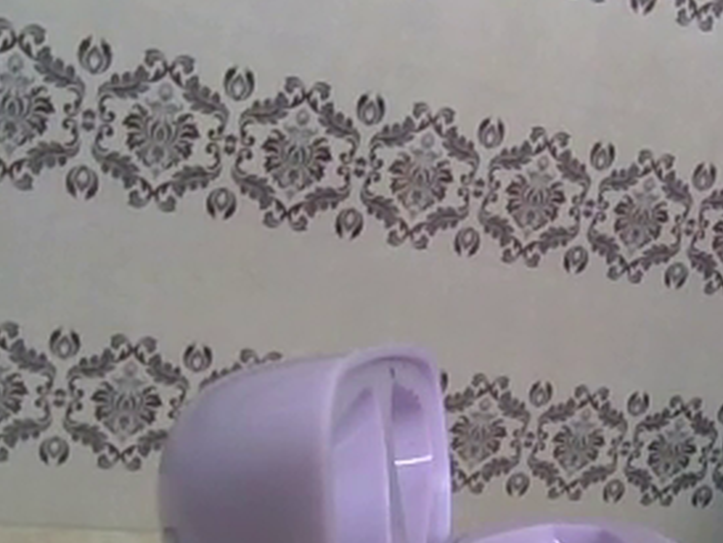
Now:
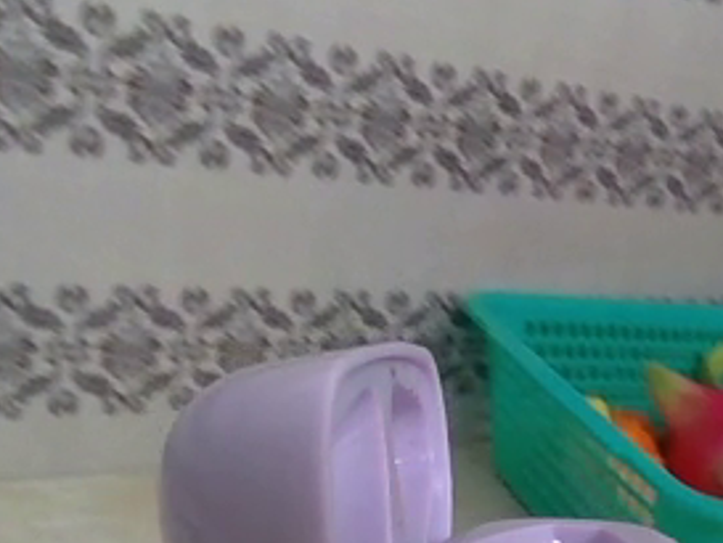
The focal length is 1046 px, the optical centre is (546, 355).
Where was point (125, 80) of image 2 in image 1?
[506, 187]
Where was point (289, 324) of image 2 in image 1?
[624, 424]
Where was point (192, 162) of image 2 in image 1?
[554, 264]
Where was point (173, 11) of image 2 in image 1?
[555, 127]
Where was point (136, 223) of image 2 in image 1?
[498, 317]
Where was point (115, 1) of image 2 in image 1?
[506, 116]
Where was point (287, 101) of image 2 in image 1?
[646, 212]
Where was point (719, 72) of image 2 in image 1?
out of view
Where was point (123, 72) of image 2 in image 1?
[505, 180]
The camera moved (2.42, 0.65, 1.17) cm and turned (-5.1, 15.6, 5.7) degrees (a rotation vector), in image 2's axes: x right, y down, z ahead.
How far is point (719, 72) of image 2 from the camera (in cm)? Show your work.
In image 1: out of view, so can't triangulate
Depth: about 68.0 cm
